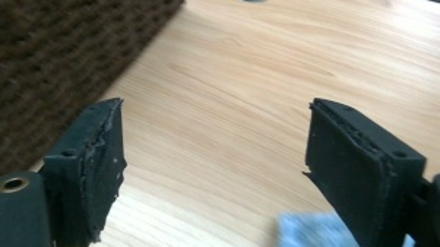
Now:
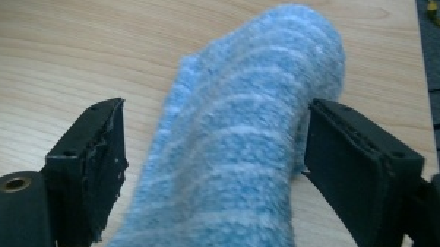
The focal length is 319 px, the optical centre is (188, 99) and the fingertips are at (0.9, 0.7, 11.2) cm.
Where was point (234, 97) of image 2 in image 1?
out of view
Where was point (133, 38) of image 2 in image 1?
[225, 176]
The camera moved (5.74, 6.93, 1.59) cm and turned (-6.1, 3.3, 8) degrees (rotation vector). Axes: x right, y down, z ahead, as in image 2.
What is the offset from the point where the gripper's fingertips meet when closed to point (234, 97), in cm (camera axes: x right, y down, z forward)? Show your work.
Same point in image 1: out of view, so can't triangulate
Depth ≈ 12.2 cm
Right of the camera = (x - centre x) * depth / focal length = (234 - 188) * 12.2 / 319 = 1.8 cm
Down from the camera = (y - centre y) * depth / focal length = (97 - 99) * 12.2 / 319 = -0.1 cm
From the fingertips = (right, down, depth) - fingertips = (1.8, -0.1, 12.2) - (0.9, 0.7, 11.2) = (0.9, -0.8, 1.0) cm
Between the fingers? maybe
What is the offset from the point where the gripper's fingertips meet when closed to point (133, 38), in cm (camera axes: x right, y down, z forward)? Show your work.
Same point in image 1: (225, 176)
Lens distortion: small
With the camera's turn undone = (225, 176) rotated by (6.1, -3.3, -8) degrees = (214, 136)
Disparity in y = 136 - 38 = 98 px
Pixels from centre = 136 - 99 = 37 px
Depth = (focal length * move down - pixels from centre * move ahead) / disparity = (319 * 6.93 - 37 * 1.59) / 98 = (2210.67 - 58.83) / 98 = 2151.84 / 98 = 22.0 cm
Right of the camera = (x - centre x) * depth / focal length = (133 - 188) * 22.0 / 319 = -3.8 cm
Down from the camera = (y - centre y) * depth / focal length = (38 - 99) * 22.0 / 319 = -4.2 cm
From the fingertips = (right, down, depth) - fingertips = (-3.8, -4.2, 22.0) - (0.9, 0.7, 11.2) = (-4.7, -4.9, 10.8) cm
Between the fingers? no
